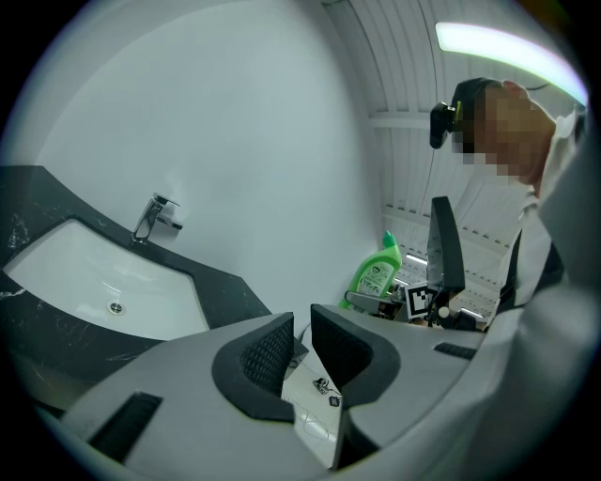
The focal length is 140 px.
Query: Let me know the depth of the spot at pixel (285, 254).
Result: The camera depth at the spot at pixel (285, 254) is 0.94 meters.
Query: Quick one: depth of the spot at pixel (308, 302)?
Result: The image puts the spot at pixel (308, 302) at a depth of 1.44 meters.
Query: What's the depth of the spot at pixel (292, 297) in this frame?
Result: Measured from the camera, the spot at pixel (292, 297) is 1.18 meters away.
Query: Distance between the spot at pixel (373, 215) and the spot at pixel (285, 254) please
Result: The estimated distance from the spot at pixel (285, 254) to the spot at pixel (373, 215) is 1.82 meters.
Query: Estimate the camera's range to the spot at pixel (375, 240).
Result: Relative to the camera, the spot at pixel (375, 240) sits at a depth of 2.81 meters.
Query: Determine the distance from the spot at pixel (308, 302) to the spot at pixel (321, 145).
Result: The distance of the spot at pixel (308, 302) from the spot at pixel (321, 145) is about 1.44 meters.
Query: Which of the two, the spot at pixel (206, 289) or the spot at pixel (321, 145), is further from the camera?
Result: Checking the spot at pixel (206, 289) against the spot at pixel (321, 145), the farther from the camera turns out to be the spot at pixel (321, 145).
